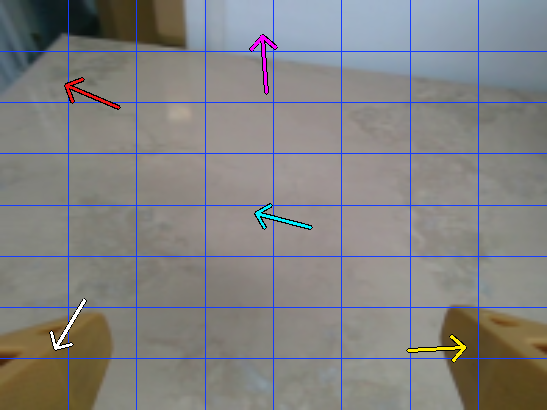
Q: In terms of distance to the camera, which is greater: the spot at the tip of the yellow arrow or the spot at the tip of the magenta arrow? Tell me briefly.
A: The more distant is the spot at the tip of the magenta arrow.
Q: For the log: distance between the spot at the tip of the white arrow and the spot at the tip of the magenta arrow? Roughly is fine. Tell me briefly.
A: Just about 23in.
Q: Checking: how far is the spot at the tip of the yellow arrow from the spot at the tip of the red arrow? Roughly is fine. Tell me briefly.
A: It comes to 20in.
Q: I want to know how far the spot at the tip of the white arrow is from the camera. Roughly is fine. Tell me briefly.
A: 3in from the camera.
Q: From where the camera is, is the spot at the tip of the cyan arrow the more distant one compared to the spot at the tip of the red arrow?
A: no
